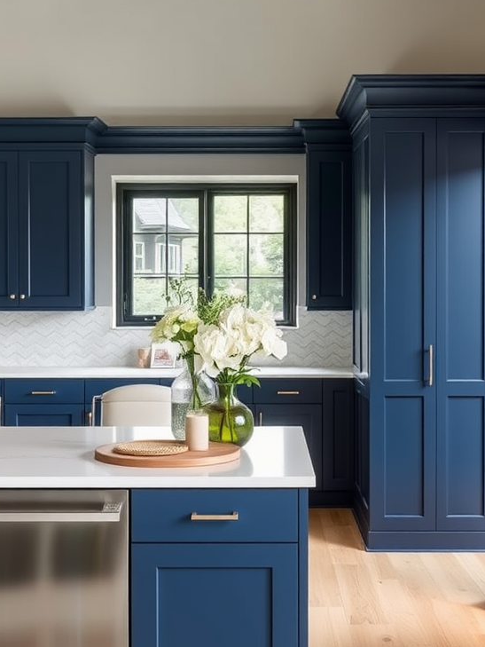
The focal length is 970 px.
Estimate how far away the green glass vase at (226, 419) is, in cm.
319.9
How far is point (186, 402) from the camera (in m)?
3.15
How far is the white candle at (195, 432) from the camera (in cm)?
305.5
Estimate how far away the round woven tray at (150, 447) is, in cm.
309.6
